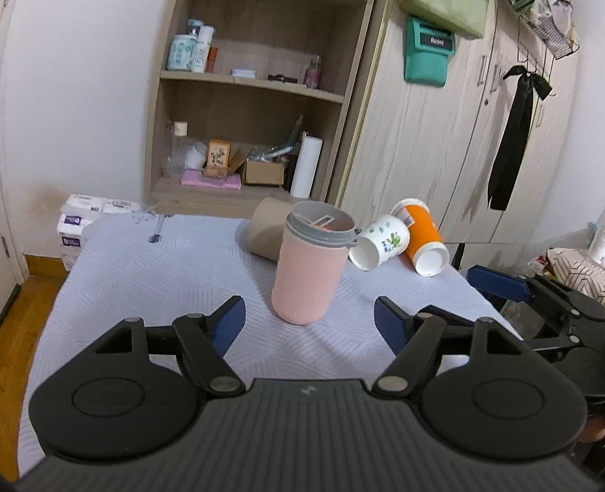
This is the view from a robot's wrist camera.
what is distance of the surface at (254, 364) to the camera
Use centimetres. Answer in a sentence.
The camera sees the surface at (254, 364) at a depth of 23.1 cm.
Is the grey cloth-covered table at pixel (150, 273) more than 19 cm from where the picture was taken?
Yes
What's the difference between how far the surface at (497, 190) is and how far the surface at (253, 401) is from the camera? Use centimetres. Answer in a sentence.
Subtracting the depth of the surface at (253, 401) from that of the surface at (497, 190) gives 68.3 cm.
